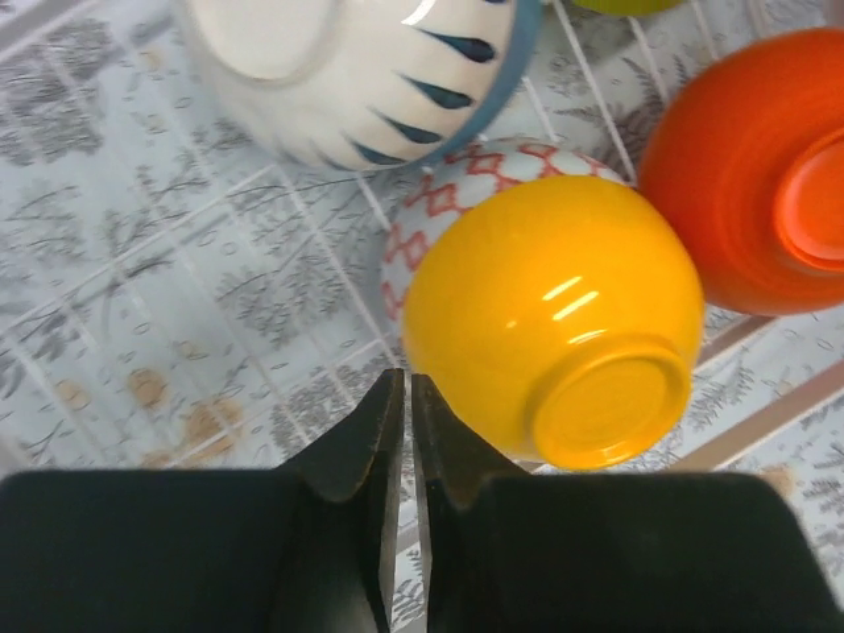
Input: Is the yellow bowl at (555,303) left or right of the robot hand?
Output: Right.
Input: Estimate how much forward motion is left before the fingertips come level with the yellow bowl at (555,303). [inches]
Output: 0.8 in.
